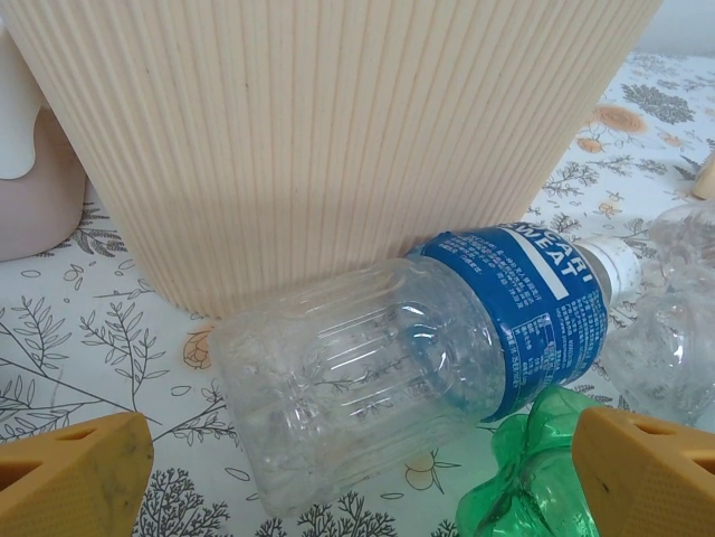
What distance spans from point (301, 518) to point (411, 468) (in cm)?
4.1

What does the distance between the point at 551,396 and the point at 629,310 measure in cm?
12.1

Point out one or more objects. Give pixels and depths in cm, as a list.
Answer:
- blue label [532,311]: 13.1 cm
- bin [336,134]: 12.1 cm

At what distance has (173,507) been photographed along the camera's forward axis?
14.0cm

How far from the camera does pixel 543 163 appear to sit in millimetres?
169

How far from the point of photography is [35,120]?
0.539 feet

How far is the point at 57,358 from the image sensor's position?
168 mm

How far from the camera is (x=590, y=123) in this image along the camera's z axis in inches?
13.03

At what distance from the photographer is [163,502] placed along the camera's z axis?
0.141 m

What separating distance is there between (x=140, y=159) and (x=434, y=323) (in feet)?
0.310

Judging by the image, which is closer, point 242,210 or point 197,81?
point 197,81

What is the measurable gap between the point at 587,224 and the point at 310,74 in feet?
0.690

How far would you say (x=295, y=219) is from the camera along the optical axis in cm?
14.5

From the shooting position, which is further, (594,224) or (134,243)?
(594,224)

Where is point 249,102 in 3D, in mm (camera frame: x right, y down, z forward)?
(-25, -41, 108)

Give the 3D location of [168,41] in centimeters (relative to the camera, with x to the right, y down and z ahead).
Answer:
(-4.0, -4.9, 9.4)

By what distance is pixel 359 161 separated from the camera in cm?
13.2

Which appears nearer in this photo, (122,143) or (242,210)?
(122,143)
